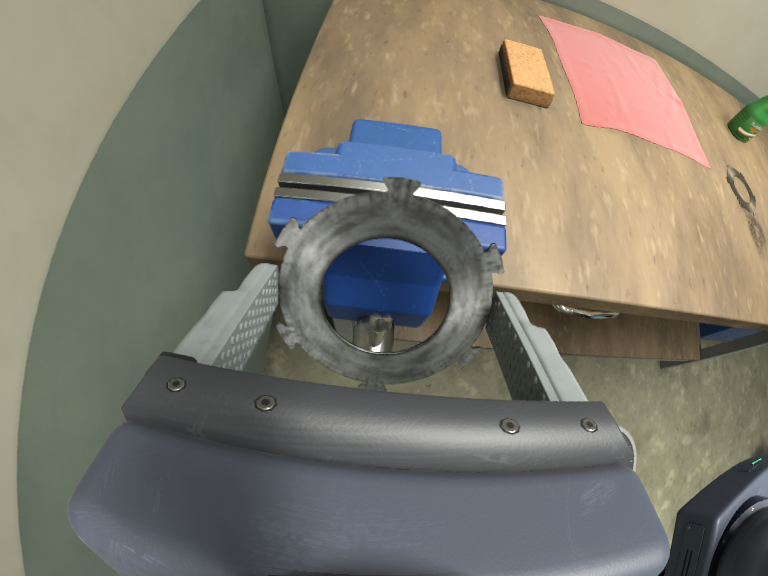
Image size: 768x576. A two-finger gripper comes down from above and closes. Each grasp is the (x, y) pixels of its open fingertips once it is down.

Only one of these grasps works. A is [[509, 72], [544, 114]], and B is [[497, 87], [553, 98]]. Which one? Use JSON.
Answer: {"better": "B", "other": "finger_hits_object"}

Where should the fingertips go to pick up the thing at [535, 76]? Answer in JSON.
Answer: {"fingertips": [[496, 85], [554, 99]]}

